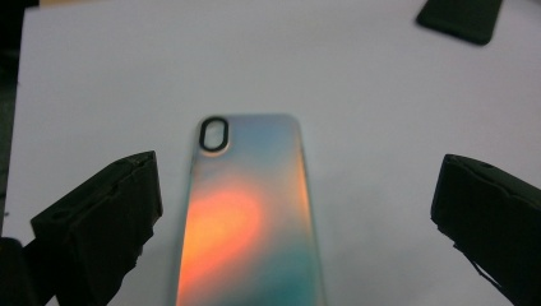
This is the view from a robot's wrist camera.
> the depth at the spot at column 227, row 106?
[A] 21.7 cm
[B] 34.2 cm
A
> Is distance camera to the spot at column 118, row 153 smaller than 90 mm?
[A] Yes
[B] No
B
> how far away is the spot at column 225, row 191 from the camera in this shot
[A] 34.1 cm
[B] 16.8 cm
B
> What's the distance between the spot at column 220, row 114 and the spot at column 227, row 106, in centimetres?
1.0 cm
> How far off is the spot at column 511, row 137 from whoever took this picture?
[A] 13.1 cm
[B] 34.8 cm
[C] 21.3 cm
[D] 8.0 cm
C
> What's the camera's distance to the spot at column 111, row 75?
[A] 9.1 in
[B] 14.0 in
A
